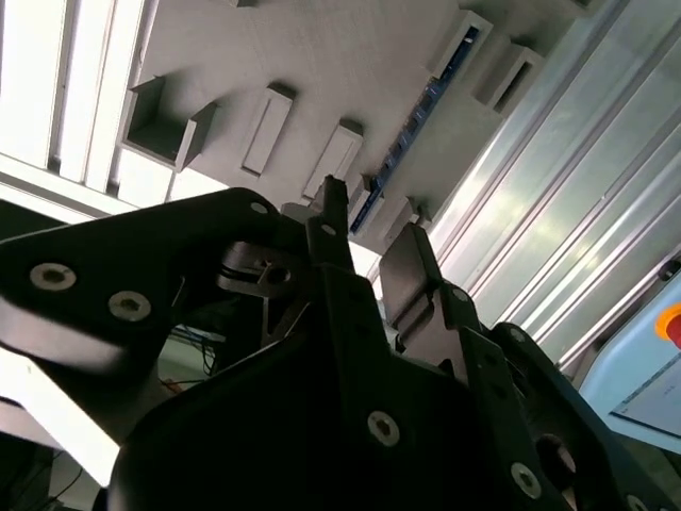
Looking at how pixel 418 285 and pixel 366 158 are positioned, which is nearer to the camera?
pixel 418 285

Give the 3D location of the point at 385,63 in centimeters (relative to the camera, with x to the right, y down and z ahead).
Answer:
(2.7, -10.9, 24.2)

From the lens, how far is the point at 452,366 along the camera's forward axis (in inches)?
3.85

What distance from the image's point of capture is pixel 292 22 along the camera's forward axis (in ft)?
0.759

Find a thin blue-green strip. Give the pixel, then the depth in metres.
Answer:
(425, 111), 0.239 metres

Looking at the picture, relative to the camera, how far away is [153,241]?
0.085 m

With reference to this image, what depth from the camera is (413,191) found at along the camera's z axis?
11.19 inches

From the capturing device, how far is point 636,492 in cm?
8.2

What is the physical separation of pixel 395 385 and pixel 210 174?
0.780 feet

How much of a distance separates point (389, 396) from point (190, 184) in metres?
0.255

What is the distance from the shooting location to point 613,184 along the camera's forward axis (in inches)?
11.29

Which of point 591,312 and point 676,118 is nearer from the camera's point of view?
point 676,118

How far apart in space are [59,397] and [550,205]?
30.6 centimetres

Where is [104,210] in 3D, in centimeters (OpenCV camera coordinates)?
(-16.9, -3.0, 30.3)

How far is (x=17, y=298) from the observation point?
6.3 centimetres

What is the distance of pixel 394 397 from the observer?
73 mm

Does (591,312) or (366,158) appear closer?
(366,158)

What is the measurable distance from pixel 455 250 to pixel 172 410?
10.94 inches
